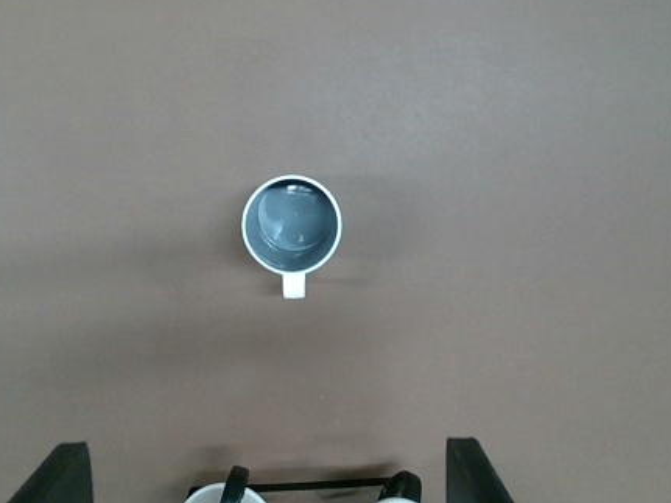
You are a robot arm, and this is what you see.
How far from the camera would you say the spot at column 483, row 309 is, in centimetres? 60.8 cm
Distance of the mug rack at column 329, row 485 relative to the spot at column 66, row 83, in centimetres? 48.2 cm
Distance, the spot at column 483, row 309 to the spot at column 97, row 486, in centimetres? 44.1 cm
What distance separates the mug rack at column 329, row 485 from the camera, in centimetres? 63.0 cm
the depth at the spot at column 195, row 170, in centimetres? 58.1 cm
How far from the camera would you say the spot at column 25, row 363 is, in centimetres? 60.6 cm
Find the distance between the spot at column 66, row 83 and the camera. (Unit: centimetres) 56.5 cm
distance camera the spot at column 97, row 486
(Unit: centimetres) 62.8 cm
